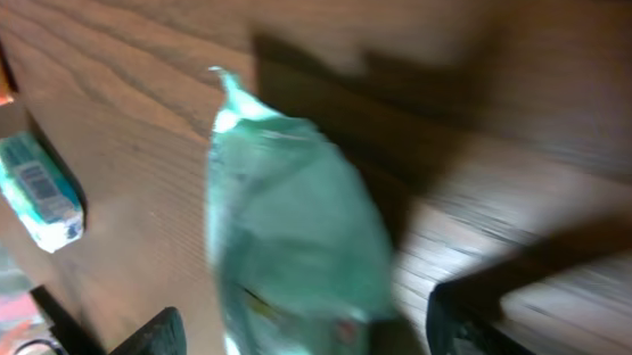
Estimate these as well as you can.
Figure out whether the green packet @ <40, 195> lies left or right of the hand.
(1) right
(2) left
2
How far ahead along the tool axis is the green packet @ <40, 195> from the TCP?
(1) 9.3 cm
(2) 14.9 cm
2
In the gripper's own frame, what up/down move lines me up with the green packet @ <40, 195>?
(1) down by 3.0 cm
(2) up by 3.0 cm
1
